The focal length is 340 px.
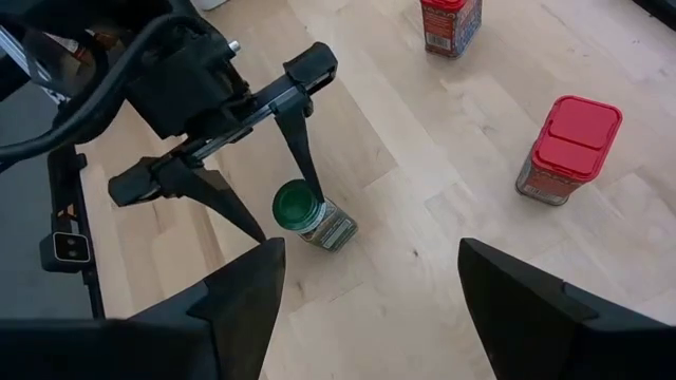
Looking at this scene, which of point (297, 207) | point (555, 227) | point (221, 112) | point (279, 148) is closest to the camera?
point (221, 112)

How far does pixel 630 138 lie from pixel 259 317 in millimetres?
387

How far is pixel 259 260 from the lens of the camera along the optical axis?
0.280 ft

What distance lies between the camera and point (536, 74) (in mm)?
364

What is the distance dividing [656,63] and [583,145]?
172 millimetres

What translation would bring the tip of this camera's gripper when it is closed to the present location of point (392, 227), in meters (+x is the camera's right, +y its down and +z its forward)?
(0.047, 0.020, 0.253)

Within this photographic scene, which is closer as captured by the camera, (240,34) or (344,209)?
(344,209)

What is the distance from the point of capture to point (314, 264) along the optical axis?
0.376 m

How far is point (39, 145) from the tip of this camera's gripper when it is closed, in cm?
16.0

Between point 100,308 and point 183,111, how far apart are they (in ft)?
1.311

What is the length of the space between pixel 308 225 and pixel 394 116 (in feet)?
0.625

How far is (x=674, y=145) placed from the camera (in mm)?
306

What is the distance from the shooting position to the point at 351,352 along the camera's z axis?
0.337 m

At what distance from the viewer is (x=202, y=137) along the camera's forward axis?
238 mm

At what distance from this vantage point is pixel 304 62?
9.15 inches

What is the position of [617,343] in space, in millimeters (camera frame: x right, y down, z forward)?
(43, 23, 52)

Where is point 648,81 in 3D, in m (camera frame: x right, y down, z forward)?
(0.301, -0.106, 0.328)

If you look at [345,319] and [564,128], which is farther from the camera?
[345,319]

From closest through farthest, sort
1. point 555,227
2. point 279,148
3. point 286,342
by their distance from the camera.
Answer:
point 555,227 → point 286,342 → point 279,148

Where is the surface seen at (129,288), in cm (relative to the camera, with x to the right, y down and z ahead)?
(-27.3, 12.8, 44.2)

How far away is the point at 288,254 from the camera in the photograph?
1.275 feet

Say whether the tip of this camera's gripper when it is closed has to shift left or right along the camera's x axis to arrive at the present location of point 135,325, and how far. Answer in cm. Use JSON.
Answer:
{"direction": "left", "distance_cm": 3.5}

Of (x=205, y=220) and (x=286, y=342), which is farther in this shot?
(x=205, y=220)

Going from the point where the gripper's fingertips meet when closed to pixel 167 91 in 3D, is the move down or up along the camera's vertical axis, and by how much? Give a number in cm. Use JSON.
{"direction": "up", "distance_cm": 7.2}

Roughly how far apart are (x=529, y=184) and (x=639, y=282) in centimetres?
11.9

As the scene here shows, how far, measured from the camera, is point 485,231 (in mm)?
334

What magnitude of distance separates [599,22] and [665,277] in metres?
0.263
